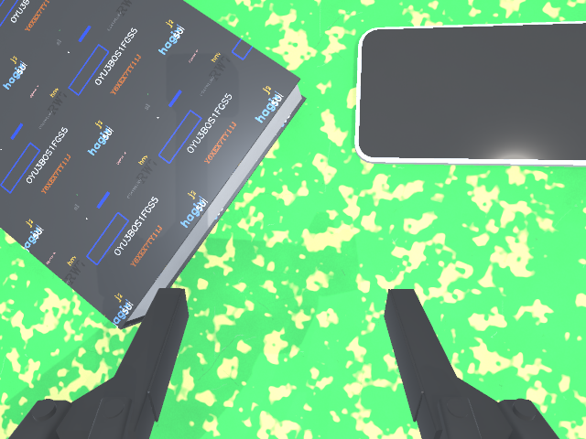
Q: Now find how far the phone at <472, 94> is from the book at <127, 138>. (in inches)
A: 7.2
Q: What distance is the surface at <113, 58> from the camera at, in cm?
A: 21.9
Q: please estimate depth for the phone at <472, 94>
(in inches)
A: 8.3
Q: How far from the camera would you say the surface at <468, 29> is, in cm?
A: 21.4
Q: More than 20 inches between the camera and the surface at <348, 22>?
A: Nope
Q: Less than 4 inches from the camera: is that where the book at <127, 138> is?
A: Nope
